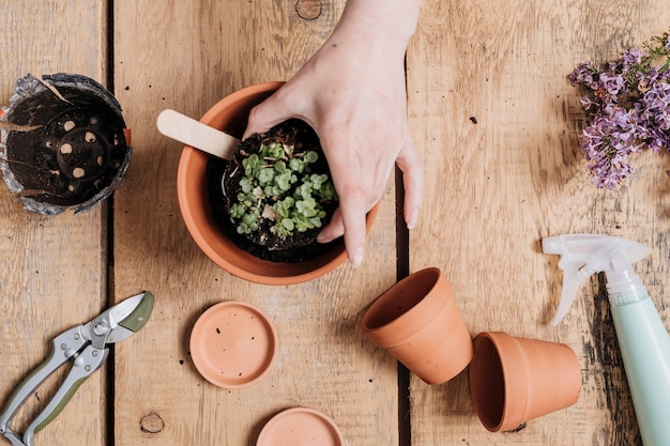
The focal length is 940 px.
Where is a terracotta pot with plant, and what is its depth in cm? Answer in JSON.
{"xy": [260, 198], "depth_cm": 75.5}
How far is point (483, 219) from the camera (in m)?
0.89
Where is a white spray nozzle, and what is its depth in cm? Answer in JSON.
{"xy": [591, 261], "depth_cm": 88.4}
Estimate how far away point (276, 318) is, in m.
0.88
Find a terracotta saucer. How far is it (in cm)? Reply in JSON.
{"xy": [233, 344], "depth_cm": 88.2}
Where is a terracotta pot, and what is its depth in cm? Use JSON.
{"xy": [202, 209], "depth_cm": 80.3}
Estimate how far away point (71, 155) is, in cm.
87.1
